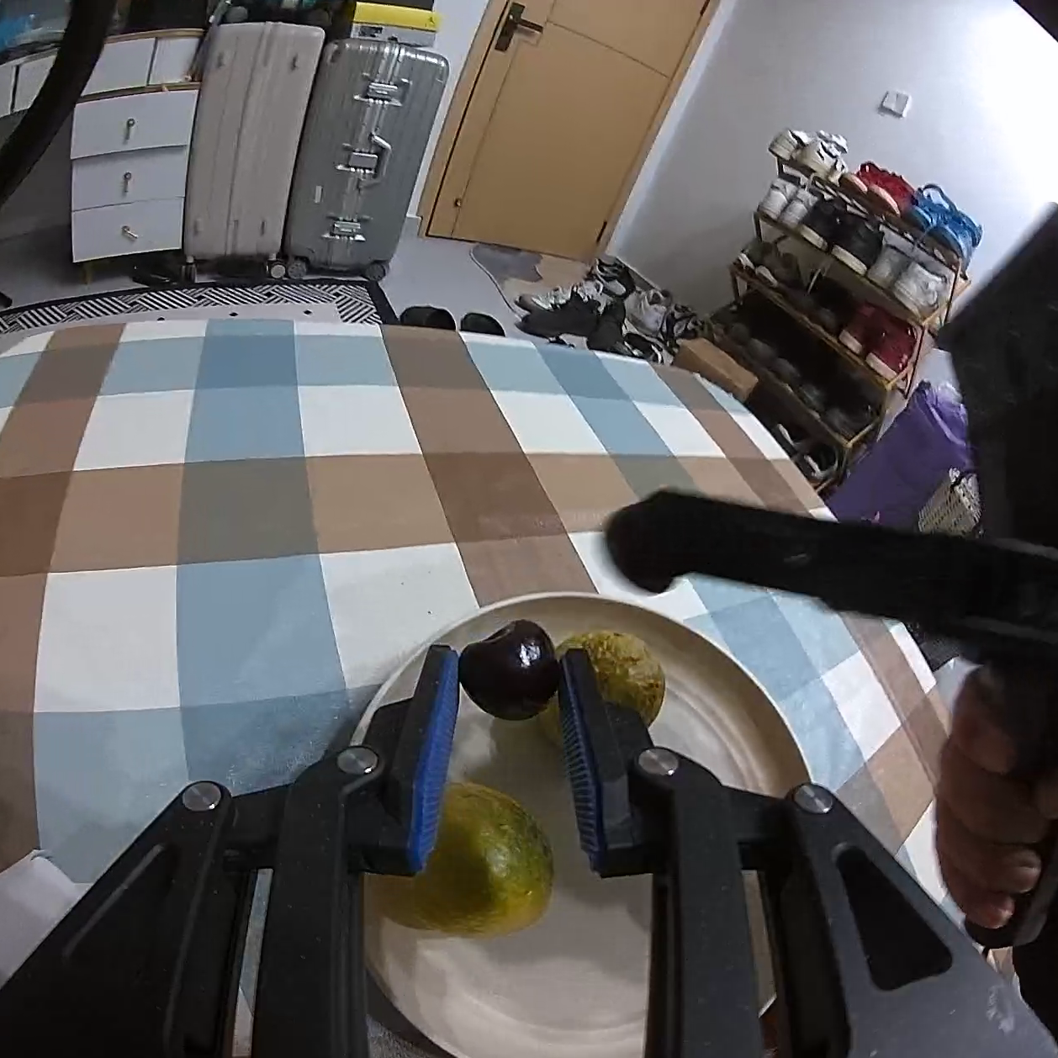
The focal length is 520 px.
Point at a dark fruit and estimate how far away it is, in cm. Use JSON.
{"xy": [510, 682], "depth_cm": 12.0}
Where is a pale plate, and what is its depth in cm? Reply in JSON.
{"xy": [723, 698], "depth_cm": 21.4}
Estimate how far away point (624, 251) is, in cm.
227.8
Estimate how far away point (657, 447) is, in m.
0.375
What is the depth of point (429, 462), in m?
0.282
